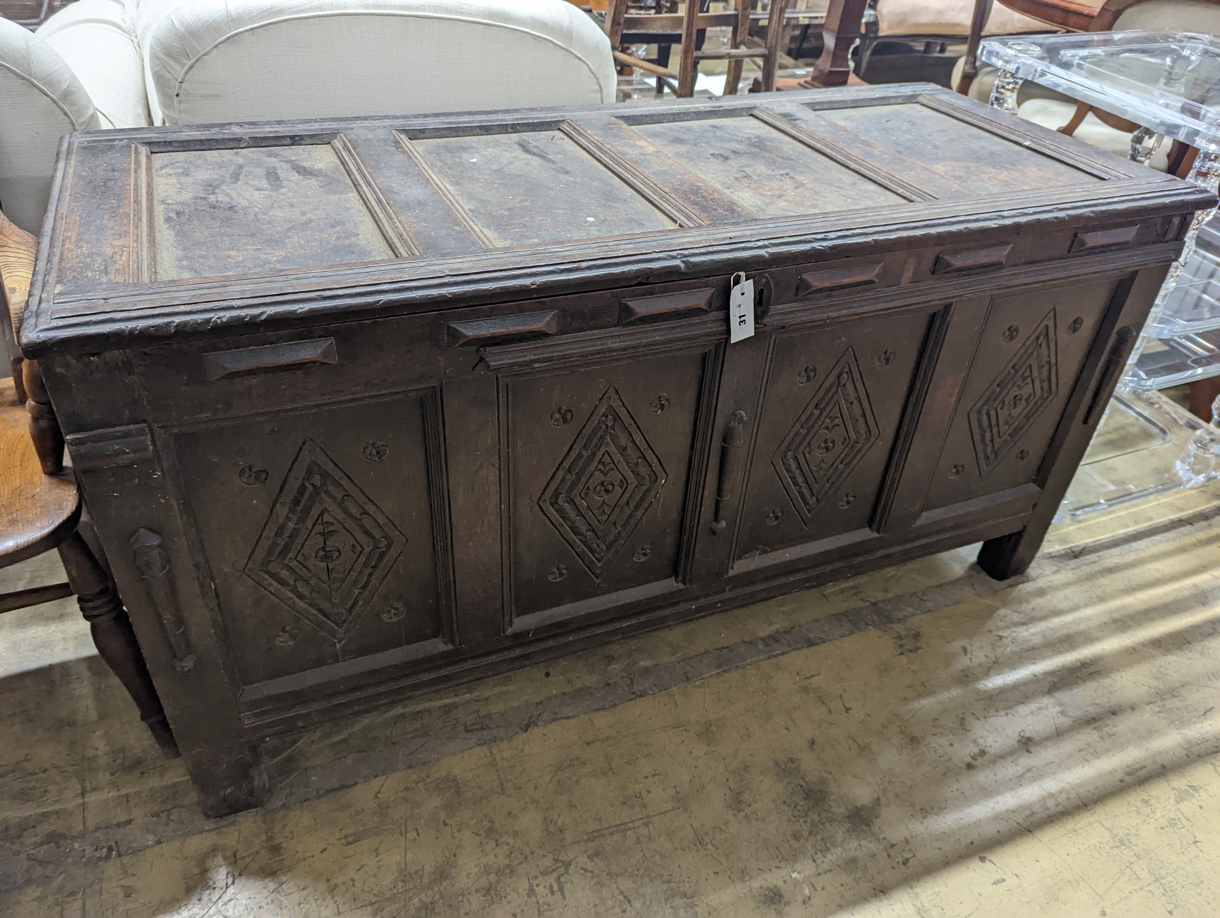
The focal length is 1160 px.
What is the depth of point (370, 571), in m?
1.377
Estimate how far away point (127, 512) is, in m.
1.192
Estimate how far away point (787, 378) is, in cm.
145.6
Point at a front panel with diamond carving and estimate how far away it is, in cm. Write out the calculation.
Location: (317, 532)
Opposite edges: (298, 412), (339, 661)
Span in pixels = √((339 − 298)² + (661 − 412)²) = 252 px
True span ≈ 28.6 cm
Distance = focal length × true span / span in pixels = 1160 × 28.6 / 252 = 131.7 cm
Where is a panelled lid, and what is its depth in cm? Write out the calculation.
Location: (527, 204)
Opposite edges: (40, 255), (1202, 195)
Span in pixels = √((1202 − 40)² + (255 − 195)²) = 1164 px
True span ≈ 138.3 cm
Distance = focal length × true span / span in pixels = 1160 × 138.3 / 1164 = 137.8 cm
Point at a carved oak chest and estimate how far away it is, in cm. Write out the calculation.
Location: (561, 376)
Opposite edges: (74, 452), (1168, 265)
Span in pixels = √((1168 − 74)² + (452 − 265)²) = 1110 px
True span ≈ 133.4 cm
Distance = focal length × true span / span in pixels = 1160 × 133.4 / 1110 = 139.4 cm
